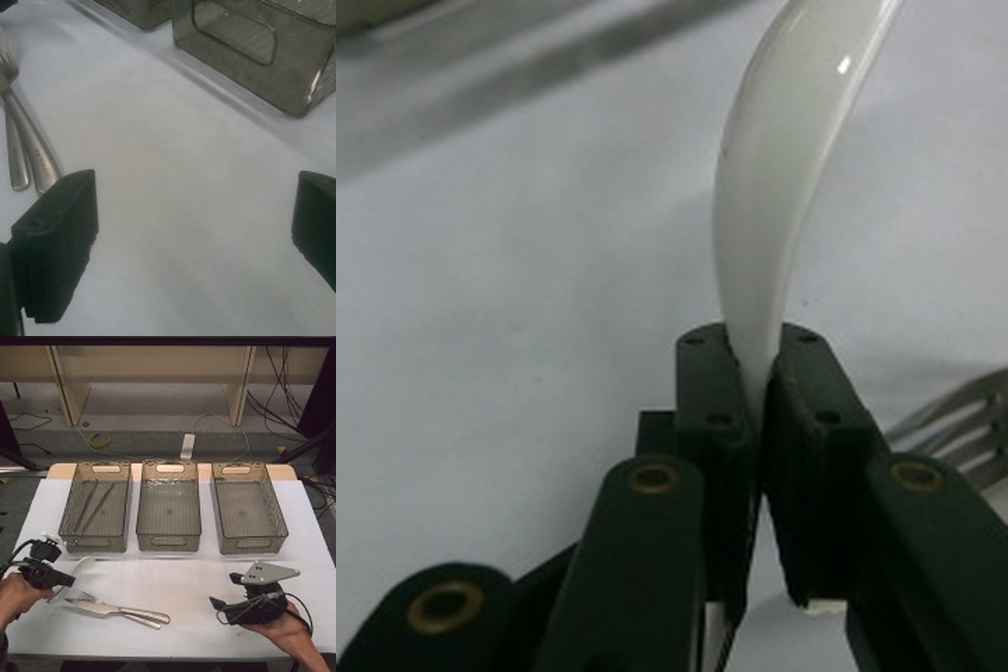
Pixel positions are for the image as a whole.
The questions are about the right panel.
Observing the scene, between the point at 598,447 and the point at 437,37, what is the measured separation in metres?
0.089

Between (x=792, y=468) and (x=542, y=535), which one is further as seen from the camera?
(x=542, y=535)

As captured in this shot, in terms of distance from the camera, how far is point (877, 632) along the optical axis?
0.068 m

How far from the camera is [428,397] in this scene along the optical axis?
0.409 ft

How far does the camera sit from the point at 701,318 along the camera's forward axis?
0.134 metres

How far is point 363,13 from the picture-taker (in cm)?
11.8

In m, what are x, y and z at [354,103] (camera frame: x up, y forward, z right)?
(0.045, 0.126, -0.062)

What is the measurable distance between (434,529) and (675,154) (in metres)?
0.090

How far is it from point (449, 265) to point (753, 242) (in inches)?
2.52

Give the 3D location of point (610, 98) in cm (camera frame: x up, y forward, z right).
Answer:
(5.0, 13.4, -1.3)

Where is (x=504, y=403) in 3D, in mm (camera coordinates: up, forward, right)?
(-13, 127, -33)

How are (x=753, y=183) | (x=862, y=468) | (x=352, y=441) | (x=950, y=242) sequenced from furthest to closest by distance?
1. (x=950, y=242)
2. (x=352, y=441)
3. (x=753, y=183)
4. (x=862, y=468)

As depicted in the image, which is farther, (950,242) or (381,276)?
(950,242)

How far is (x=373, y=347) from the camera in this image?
4.87 inches

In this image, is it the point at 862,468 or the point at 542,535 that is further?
the point at 542,535

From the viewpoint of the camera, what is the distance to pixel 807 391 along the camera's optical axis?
85 mm

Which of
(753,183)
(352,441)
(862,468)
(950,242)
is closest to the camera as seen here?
(862,468)

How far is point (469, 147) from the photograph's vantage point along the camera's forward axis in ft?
0.423

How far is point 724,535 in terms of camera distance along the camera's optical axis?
0.078m

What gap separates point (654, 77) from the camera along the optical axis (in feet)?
0.446

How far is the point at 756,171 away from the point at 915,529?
5.6 cm

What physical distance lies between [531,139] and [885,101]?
0.264 feet

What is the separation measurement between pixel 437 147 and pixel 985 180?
12.2 cm
